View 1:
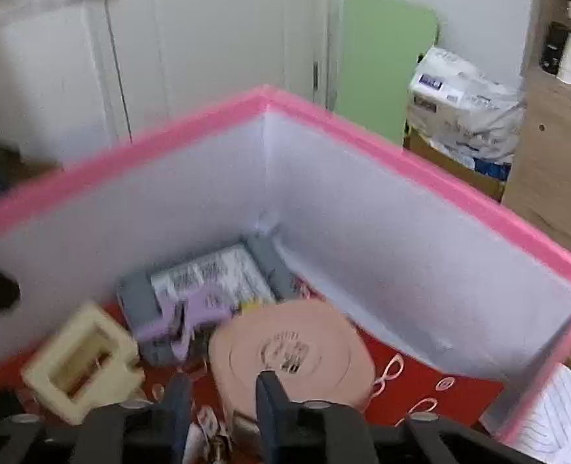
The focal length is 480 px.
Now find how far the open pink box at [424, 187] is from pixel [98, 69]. ~113.6 cm.
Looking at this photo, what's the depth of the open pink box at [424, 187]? ~21.3 cm.
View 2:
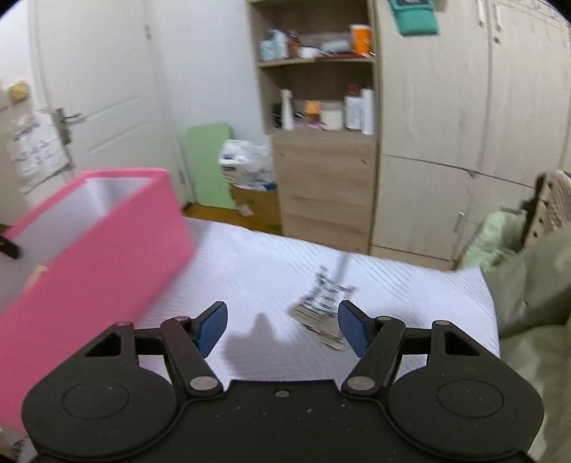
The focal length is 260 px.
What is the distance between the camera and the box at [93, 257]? ~17.2 cm.
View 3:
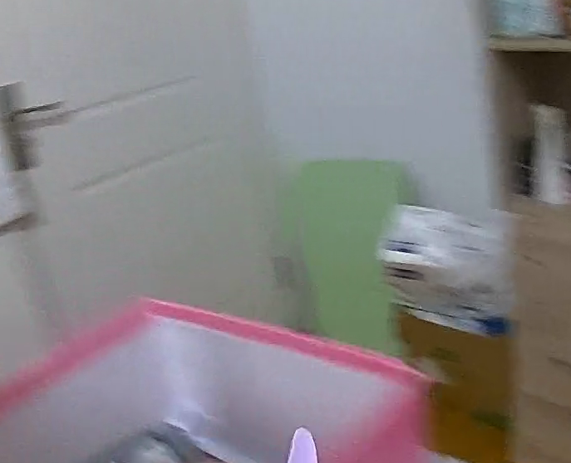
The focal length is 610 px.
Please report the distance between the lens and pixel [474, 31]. ~132.1 cm.
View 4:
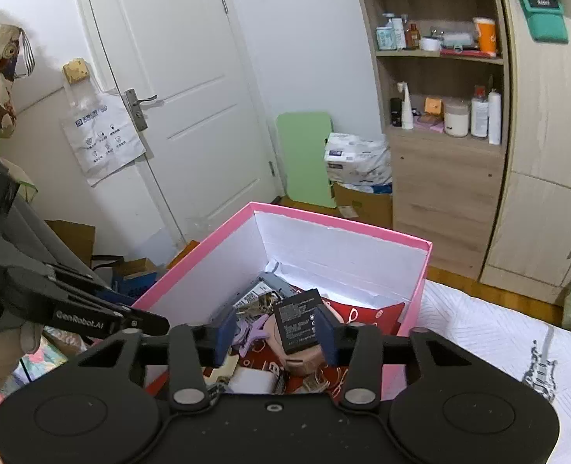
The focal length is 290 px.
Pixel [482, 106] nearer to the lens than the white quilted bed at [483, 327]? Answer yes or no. No.
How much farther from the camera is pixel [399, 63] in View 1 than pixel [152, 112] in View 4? 36.5 cm.
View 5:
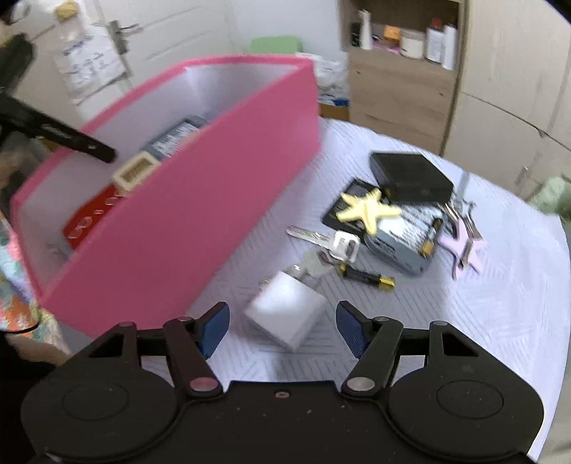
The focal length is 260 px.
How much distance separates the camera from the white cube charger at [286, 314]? ~15.9 cm.
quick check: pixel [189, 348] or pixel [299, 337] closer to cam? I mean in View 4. Pixel [189, 348].
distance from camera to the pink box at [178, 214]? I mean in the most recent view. ~15.1 cm.
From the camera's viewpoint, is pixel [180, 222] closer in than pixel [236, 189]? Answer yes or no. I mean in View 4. Yes.
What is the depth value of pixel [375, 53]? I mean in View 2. ~66.6 cm.
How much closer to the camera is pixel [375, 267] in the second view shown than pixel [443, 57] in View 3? 114.8 cm.
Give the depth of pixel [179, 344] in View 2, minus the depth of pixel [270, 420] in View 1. -2.5 cm.
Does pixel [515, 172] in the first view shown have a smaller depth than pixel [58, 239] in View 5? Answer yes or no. No.
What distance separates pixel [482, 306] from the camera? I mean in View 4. ~25.7 cm.
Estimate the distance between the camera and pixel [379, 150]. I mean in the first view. ~22.6 cm.
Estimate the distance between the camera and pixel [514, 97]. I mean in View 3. ~110.2 cm.
